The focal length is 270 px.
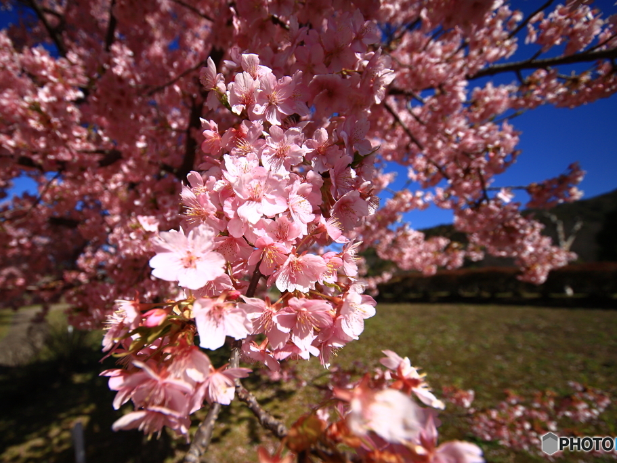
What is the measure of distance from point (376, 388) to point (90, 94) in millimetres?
3288

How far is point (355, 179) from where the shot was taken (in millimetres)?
1058

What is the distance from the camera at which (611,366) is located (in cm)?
582

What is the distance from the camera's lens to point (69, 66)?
8.18 feet

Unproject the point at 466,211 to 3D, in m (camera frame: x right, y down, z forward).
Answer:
(1.87, -0.24, 3.19)

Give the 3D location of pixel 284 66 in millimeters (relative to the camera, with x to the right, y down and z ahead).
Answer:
(-110, -785, 1307)

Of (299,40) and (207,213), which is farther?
(299,40)

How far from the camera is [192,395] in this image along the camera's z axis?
713 millimetres

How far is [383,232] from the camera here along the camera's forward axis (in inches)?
272

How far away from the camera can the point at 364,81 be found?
3.98 ft

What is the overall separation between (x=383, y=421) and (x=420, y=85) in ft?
11.3

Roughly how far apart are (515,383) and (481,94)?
5.51 metres

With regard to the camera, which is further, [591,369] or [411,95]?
[591,369]

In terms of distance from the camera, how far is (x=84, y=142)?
287 cm

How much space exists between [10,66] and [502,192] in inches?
212

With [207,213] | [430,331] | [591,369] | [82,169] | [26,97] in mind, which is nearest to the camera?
[207,213]

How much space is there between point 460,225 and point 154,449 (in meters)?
5.51

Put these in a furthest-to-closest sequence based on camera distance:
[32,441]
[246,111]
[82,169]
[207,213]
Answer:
[32,441] > [82,169] > [246,111] > [207,213]

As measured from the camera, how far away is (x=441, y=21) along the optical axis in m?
2.01

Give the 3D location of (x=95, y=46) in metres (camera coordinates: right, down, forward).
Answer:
(-3.85, -3.35, 5.05)

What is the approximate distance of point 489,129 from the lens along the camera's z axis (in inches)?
120

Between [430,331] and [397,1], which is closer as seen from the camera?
[397,1]

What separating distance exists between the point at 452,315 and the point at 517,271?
6004mm
